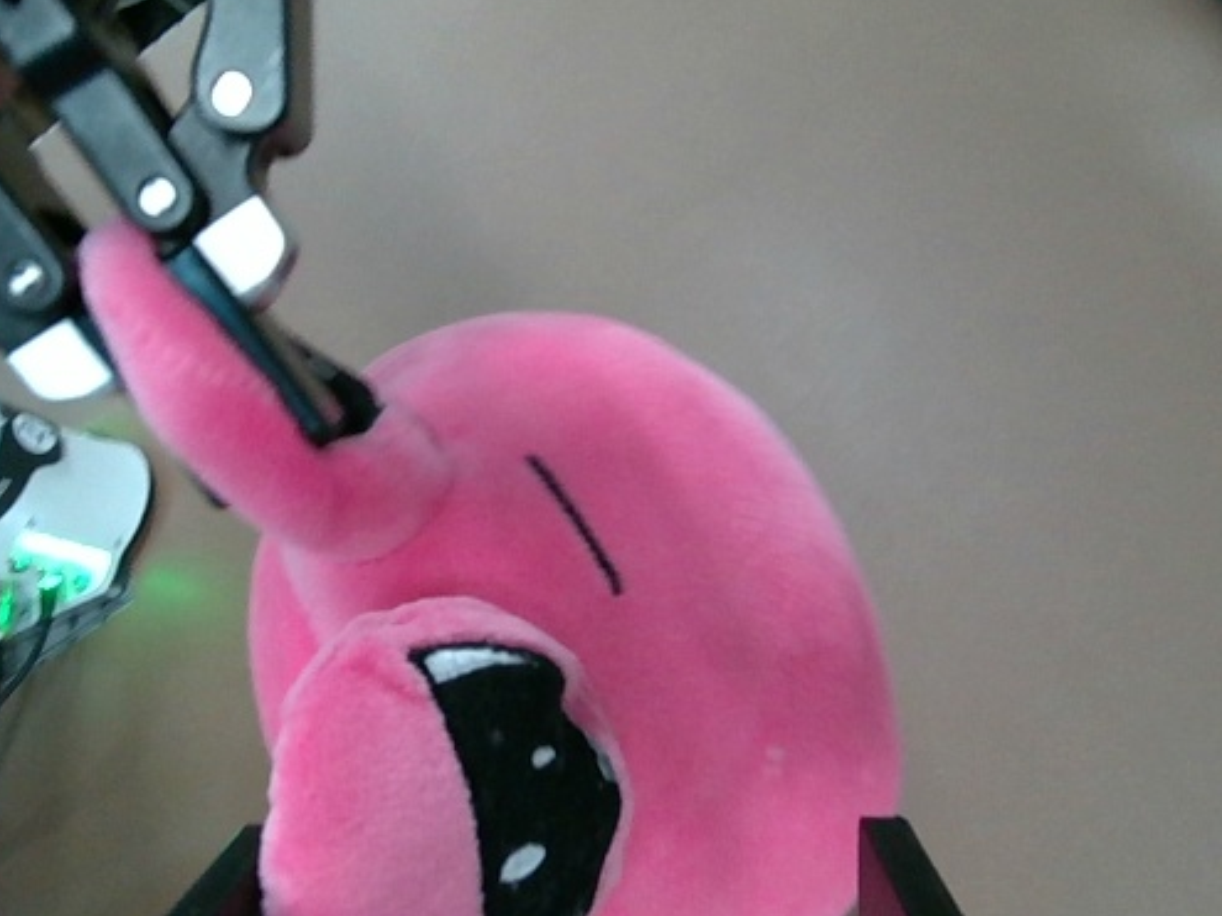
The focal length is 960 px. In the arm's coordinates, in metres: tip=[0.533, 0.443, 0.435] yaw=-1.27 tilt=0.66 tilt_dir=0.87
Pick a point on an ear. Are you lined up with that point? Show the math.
Ear: pixel (445, 818)
Where the gripper would land, going straight down: (577, 835)
Offset right in the image ≈ -0.003 m
Offset up in the image ≈ 0.000 m
Image right, in the arm's axes = (cos(yaw), sin(yaw)) = (cos(-1.27), sin(-1.27)) = (0.296, -0.955)
Image up, in the arm's axes = (-sin(yaw), cos(yaw)) = (0.955, 0.296)
Move = offset right × image right + offset up × image up = -0.003 × (0.296, -0.955) + 0.000 × (0.955, 0.296) = (-0.001, 0.003) m
New position = tip + move = (0.533, 0.443) + (-0.001, 0.003) = (0.532, 0.446) m
Length of the move = √((-0.001)² + 0.003²) = 0.003 m
Lined up (within 0.02 m)? 0.003 < 0.02, so yes
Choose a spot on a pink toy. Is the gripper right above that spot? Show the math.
Pink toy: pixel (482, 749)
Where the gripper would land, going straight down: (577, 835)
Offset right in the image ≈ 0.001 m
Offset up in the image ≈ 0.009 m
Image right, in the arm's axes = (cos(yaw), sin(yaw)) = (cos(-1.27), sin(-1.27)) = (0.296, -0.955)
Image up, in the arm's axes = (-sin(yaw), cos(yaw)) = (0.955, 0.296)
Move = offset right × image right + offset up × image up = 0.001 × (0.296, -0.955) + 0.009 × (0.955, 0.296) = (0.009, 0.002) m
New position = tip + move = (0.533, 0.443) + (0.009, 0.002) = (0.542, 0.445) m
Length of the move = √(0.009² + 0.002²) = 0.009 m
Lined up (within 0.02 m)? 0.009 < 0.02, so yes
